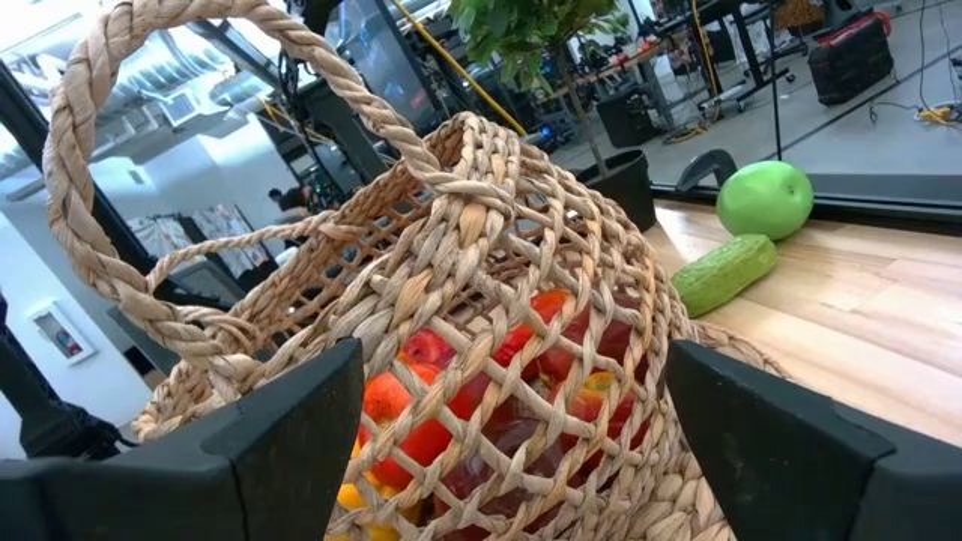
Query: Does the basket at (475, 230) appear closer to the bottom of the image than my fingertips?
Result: No.
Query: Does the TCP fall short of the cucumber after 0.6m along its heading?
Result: No.
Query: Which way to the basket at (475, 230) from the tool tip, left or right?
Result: Left.
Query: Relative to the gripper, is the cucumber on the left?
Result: No.
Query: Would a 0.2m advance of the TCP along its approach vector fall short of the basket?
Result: No.
